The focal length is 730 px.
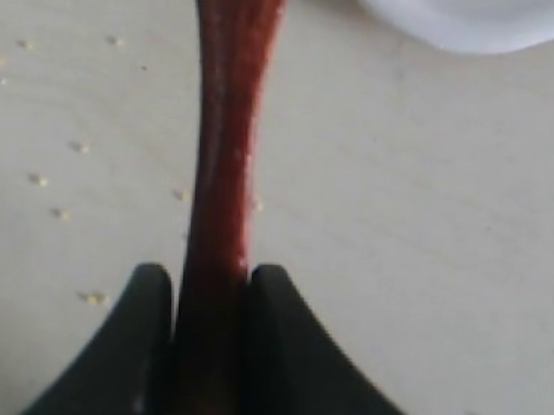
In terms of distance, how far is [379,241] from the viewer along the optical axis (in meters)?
0.16

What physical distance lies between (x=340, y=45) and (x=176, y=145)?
4.3 cm

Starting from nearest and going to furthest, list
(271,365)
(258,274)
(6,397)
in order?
1. (271,365)
2. (258,274)
3. (6,397)

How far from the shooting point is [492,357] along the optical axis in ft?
0.53

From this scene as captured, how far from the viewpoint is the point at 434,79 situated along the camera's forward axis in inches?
6.45

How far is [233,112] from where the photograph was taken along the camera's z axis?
96 mm

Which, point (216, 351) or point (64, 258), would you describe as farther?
point (64, 258)

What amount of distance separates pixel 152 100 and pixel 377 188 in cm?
5.2

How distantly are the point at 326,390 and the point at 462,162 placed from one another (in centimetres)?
9.2

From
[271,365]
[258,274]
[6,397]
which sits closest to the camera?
[271,365]

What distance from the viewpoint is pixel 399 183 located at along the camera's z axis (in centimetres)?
16.2

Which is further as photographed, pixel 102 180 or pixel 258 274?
pixel 102 180

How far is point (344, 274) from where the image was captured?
0.16 metres

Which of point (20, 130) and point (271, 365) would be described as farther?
point (20, 130)

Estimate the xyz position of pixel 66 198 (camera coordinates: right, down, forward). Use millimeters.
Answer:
(-44, -2, 152)

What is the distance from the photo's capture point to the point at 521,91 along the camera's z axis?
166 millimetres

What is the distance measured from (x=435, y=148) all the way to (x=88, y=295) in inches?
3.17

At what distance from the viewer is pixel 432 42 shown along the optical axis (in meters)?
0.16

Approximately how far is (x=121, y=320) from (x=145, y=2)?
0.09m

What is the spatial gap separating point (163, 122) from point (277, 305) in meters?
0.07

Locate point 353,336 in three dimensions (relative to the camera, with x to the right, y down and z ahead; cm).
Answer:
(1.6, 2.7, 15.9)

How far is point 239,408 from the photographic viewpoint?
0.341 feet

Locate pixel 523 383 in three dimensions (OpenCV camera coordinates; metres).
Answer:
(0.050, 0.036, 0.164)
